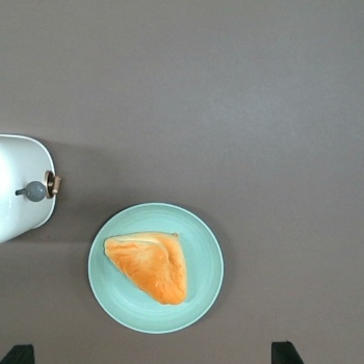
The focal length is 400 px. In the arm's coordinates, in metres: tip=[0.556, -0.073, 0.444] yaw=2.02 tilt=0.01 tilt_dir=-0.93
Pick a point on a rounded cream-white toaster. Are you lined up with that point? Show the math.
Rounded cream-white toaster: pixel (1, 217)
Where the gripper would land: (179, 199)
Error right in the image ≈ -0.194 m
Error up in the image ≈ 0.003 m
Image right, in the arm's axes = (cos(yaw), sin(yaw)) = (cos(2.02), sin(2.02)) = (-0.434, 0.901)
Image up, in the arm's axes = (-sin(yaw), cos(yaw)) = (-0.901, -0.434)
Move = error right * image right + error up * image up = -0.194 * (-0.434, 0.901) + 0.003 * (-0.901, -0.434) = (0.081, -0.176) m
New position = tip + move = (0.556, -0.073) + (0.081, -0.176) = (0.637, -0.249) m
Length of the move = sqrt(0.081^2 + (-0.176)^2) = 0.194 m
Lined up (within 0.02 m)? 0.194 >= 0.02, so no
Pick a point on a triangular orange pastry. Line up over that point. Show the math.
Triangular orange pastry: pixel (149, 266)
Where the gripper would land: (179, 199)
Error right in the image ≈ -0.044 m
Error up in the image ≈ -0.087 m
Image right, in the arm's axes = (cos(yaw), sin(yaw)) = (cos(2.02), sin(2.02)) = (-0.434, 0.901)
Image up, in the arm's axes = (-sin(yaw), cos(yaw)) = (-0.901, -0.434)
Move = error right * image right + error up * image up = -0.044 * (-0.434, 0.901) + (-0.087) * (-0.901, -0.434) = (0.097, -0.002) m
New position = tip + move = (0.556, -0.073) + (0.097, -0.002) = (0.653, -0.075) m
Length of the move = sqrt(0.097^2 + (-0.002)^2) = 0.097 m
Lined up already (within 0.02 m)? 0.097 >= 0.02, so no
